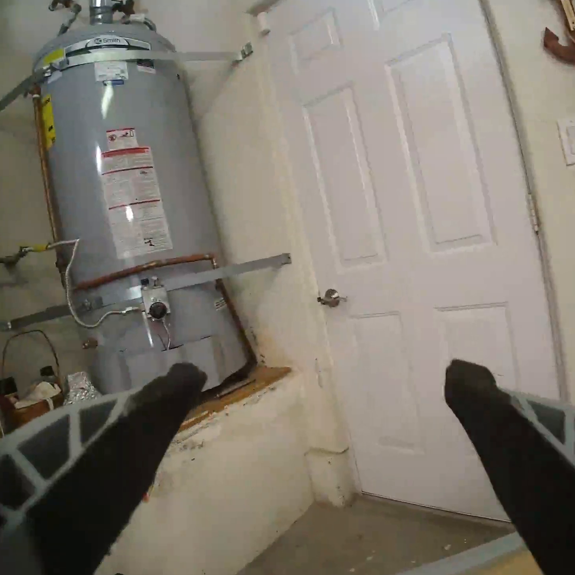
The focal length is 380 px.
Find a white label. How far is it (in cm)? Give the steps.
Pixel: (137, 219)
Edge pixels: (107, 207), (160, 195)
Size in the image = sqrt((160 - 107)^2 + (207 - 195)^2) = 54 px
Real size: about 18.8 cm
Distance from the camera = focal length * real size / size in the image = 380 * 18.8 / 54 = 132.3 cm
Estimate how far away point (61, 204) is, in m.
1.288
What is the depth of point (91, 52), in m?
1.259
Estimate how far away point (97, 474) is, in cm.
7.1
